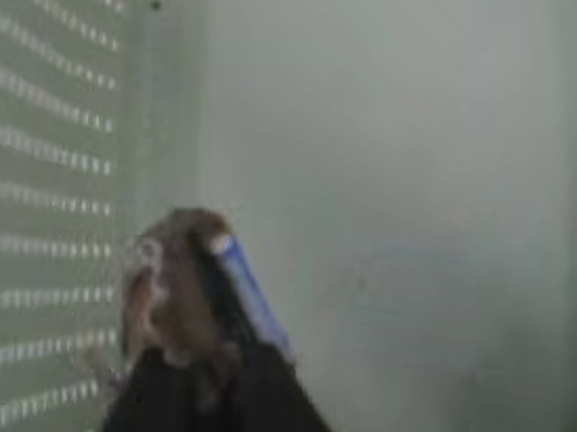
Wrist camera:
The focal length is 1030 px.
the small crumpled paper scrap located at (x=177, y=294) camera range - 11.6 cm
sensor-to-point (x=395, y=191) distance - 26.0 cm
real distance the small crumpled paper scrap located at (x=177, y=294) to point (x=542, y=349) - 15.8 cm
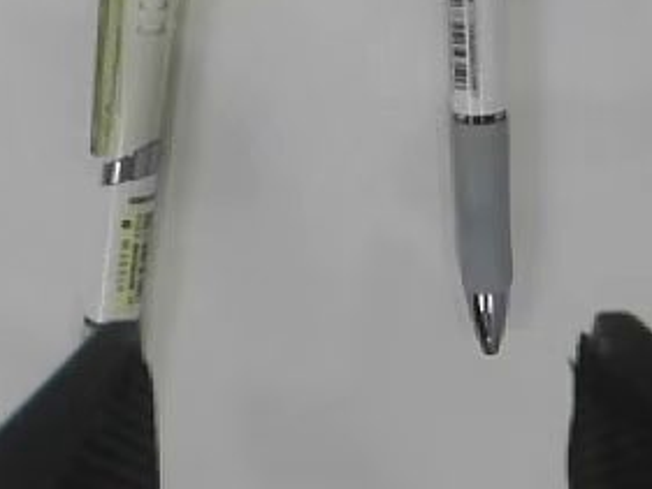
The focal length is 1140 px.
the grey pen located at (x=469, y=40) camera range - 22.4 cm
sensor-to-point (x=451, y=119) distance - 23.9 cm
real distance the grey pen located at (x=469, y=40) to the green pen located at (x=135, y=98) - 6.9 cm
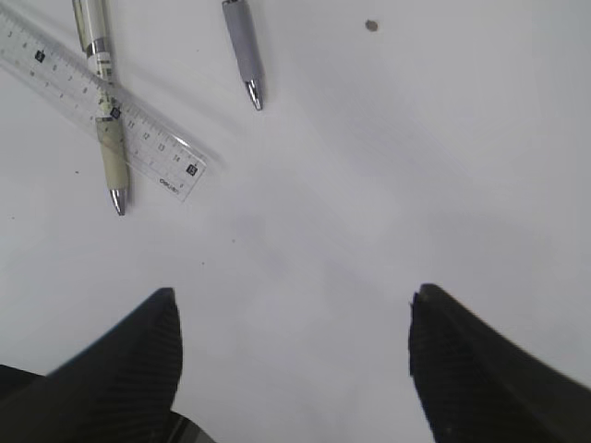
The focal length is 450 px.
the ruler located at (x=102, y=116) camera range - 24.3 cm
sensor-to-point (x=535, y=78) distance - 23.8 cm
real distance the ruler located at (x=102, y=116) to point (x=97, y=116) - 0.3 cm
